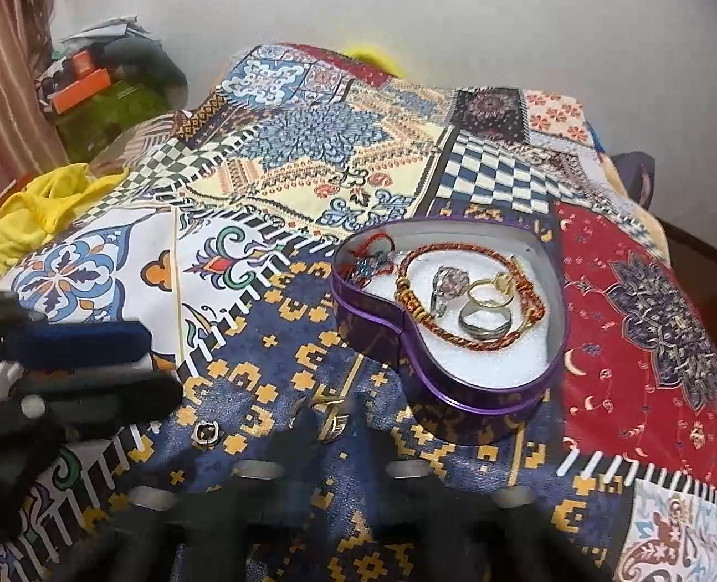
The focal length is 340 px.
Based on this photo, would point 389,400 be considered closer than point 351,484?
No

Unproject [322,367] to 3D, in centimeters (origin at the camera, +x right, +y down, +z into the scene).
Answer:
(-1.5, 3.1, 13.8)

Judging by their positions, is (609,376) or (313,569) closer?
(313,569)

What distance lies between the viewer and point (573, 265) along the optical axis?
174mm

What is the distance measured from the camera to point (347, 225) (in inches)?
8.29

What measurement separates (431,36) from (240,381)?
1.370 m

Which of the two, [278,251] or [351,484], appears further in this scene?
[278,251]

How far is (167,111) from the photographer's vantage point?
4.598 feet

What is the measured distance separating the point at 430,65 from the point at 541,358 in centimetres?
136.2

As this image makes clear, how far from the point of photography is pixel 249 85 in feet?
1.617

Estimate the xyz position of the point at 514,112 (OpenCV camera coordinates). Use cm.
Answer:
(28.6, -32.4, 51.2)

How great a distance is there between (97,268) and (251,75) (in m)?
0.514

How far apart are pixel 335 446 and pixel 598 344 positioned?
13.1 cm

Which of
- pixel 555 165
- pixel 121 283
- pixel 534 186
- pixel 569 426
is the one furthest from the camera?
pixel 555 165

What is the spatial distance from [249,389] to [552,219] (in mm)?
215

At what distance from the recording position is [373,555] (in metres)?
0.082

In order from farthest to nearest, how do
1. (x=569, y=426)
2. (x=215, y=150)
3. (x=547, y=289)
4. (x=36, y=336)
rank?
1. (x=215, y=150)
2. (x=547, y=289)
3. (x=569, y=426)
4. (x=36, y=336)

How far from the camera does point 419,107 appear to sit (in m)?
0.566

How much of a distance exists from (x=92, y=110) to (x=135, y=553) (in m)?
1.689

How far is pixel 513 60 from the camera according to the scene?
0.975 meters

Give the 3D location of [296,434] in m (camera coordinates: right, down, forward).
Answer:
(-0.017, 0.041, 0.090)

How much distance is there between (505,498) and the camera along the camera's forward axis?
66 mm

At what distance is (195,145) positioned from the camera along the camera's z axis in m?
0.425
